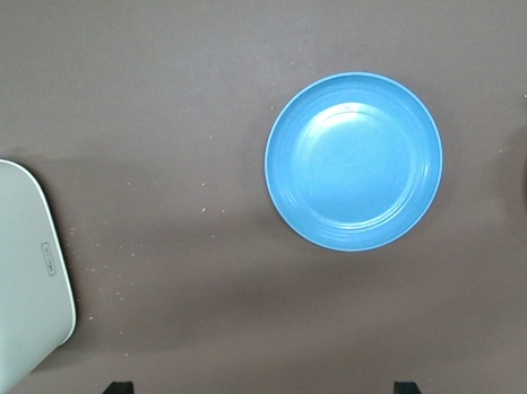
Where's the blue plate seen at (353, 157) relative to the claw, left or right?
right
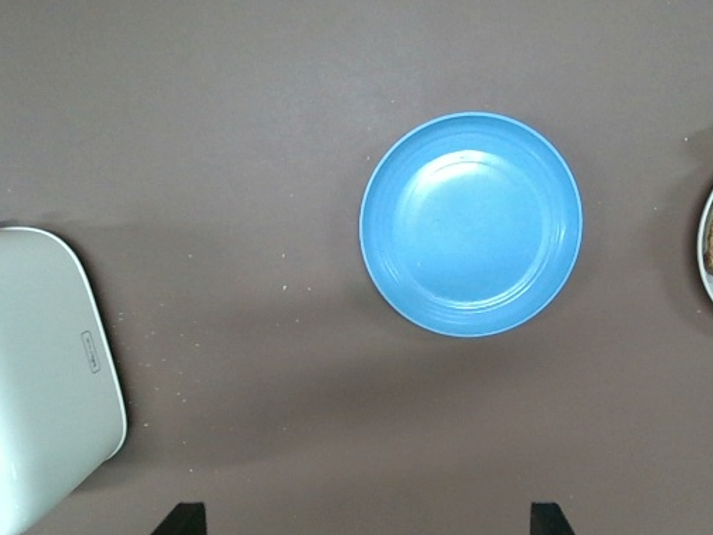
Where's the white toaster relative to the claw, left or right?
left
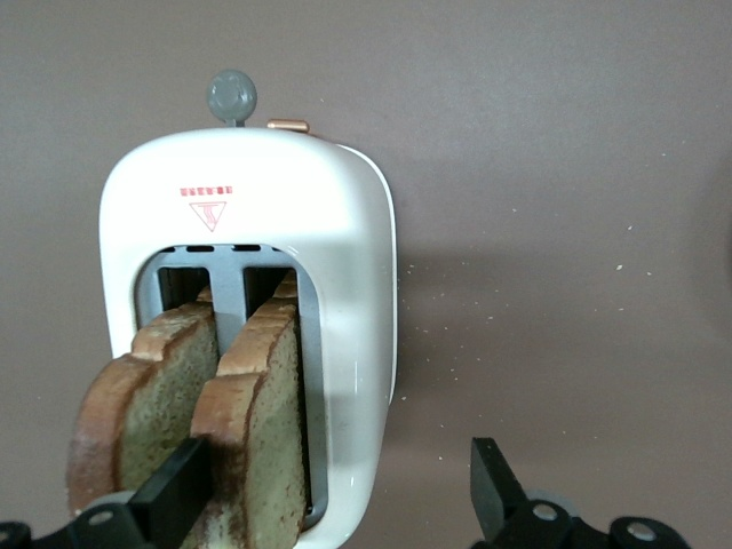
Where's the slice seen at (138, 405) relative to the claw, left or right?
left
